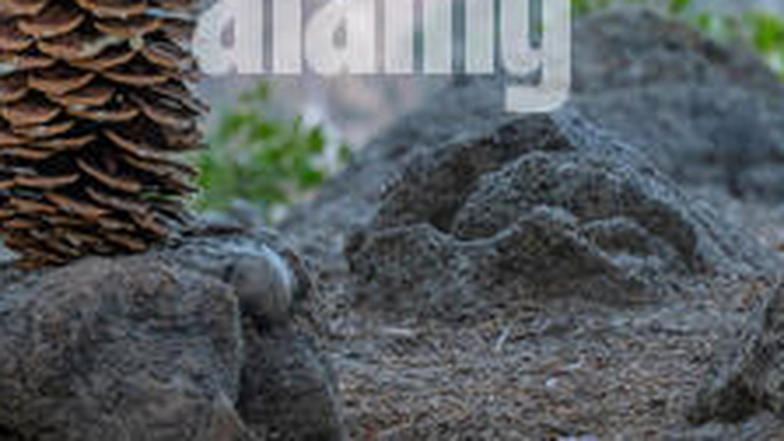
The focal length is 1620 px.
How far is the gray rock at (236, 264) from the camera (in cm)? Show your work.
Edges: (194, 222), (295, 312)
Physical size ≈ 22.0 cm
Size in the image = √((295 - 194)² + (312 - 222)²) = 135 px
Depth = focal length · physical size / size in the image = 1620 · 22.0 / 135 = 264.0 cm
